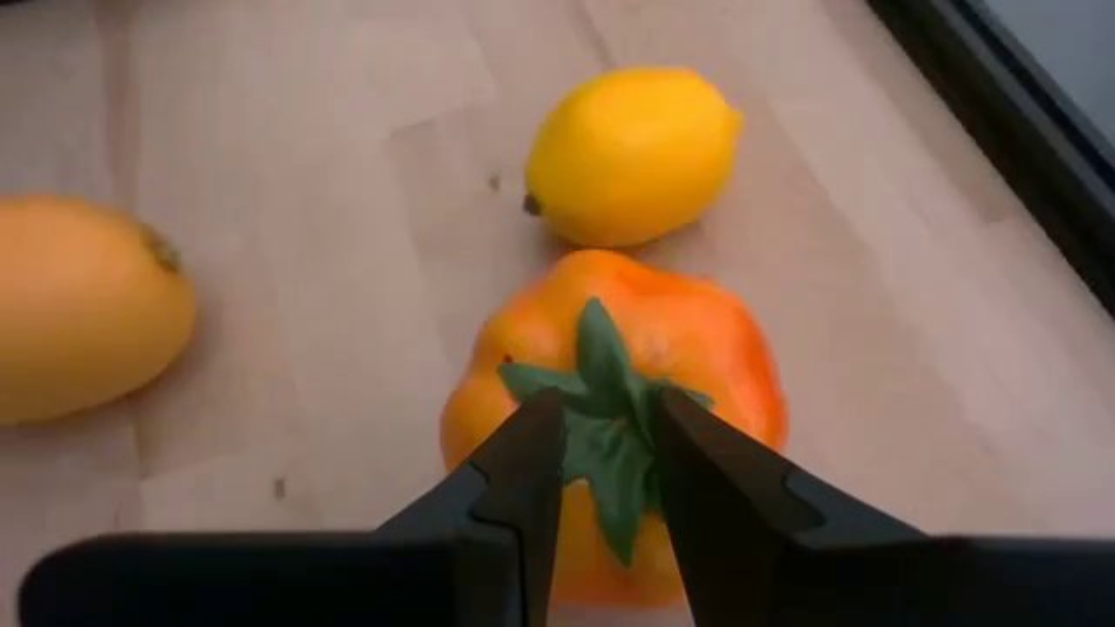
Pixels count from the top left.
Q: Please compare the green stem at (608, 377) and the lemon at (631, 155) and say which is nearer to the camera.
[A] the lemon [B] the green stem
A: B
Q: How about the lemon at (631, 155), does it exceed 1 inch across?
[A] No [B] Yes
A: B
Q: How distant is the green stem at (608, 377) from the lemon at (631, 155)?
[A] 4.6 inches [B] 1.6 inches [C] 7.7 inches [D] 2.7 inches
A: D
